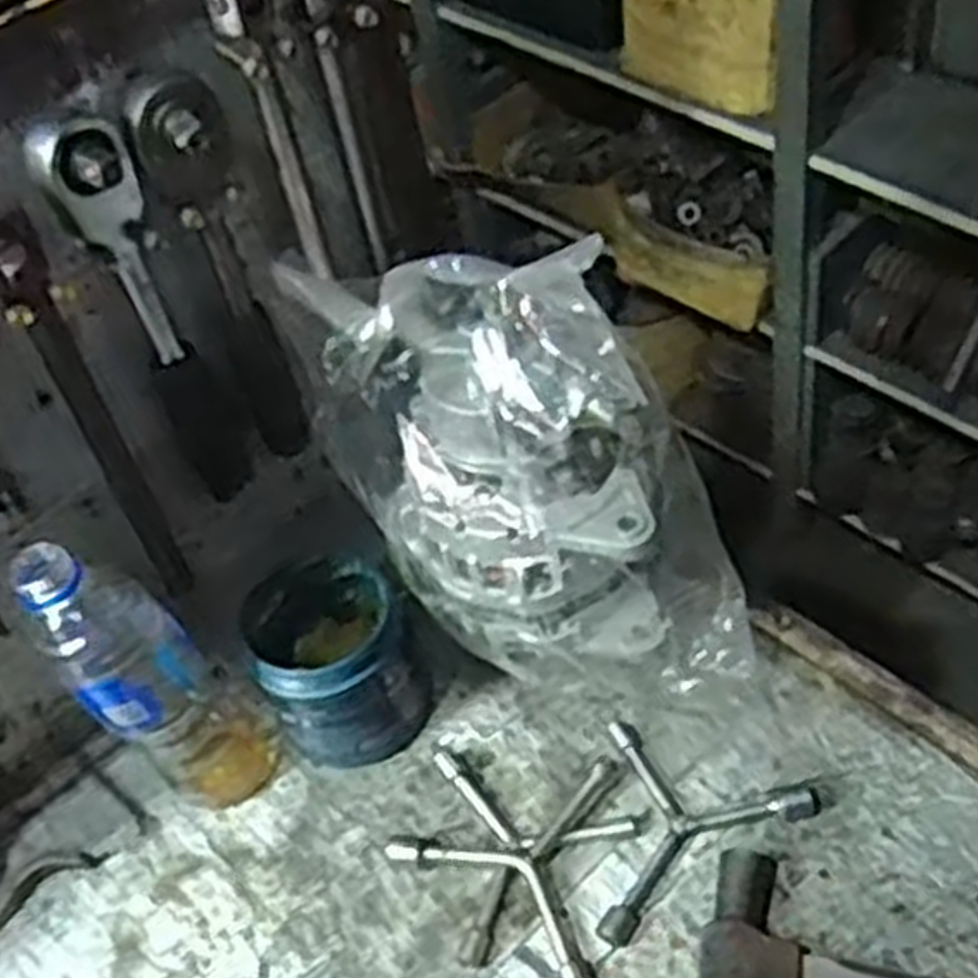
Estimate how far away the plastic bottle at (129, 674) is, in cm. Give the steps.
Opposite edges: (22, 547), (250, 800)
True size parallel to the image plane ≈ 18.5 cm
Size in the image = √((250 − 22)² + (800 − 547)²) = 341 px
Focal length ≈ 1250 px
Distance from the camera = focal length × true size ÷ size in the image = 1250 × 18.5 ÷ 341 = 67.8 cm
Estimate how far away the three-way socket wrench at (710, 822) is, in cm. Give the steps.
Opposite edges: (623, 720), (623, 948)
True size parallel to the image plane ≈ 13.1 cm
Size in the image = 948 − 720 = 228 px
Distance from the camera = focal length × true size ÷ size in the image = 1250 × 13.1 ÷ 228 = 71.8 cm
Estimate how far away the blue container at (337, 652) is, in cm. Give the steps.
Opposite edges: (303, 562), (371, 765)
True size parallel to the image plane ≈ 12.7 cm
Size in the image = √((371 − 303)² + (765 − 562)²) = 214 px
Distance from the camera = focal length × true size ÷ size in the image = 1250 × 12.7 ÷ 214 = 74.2 cm
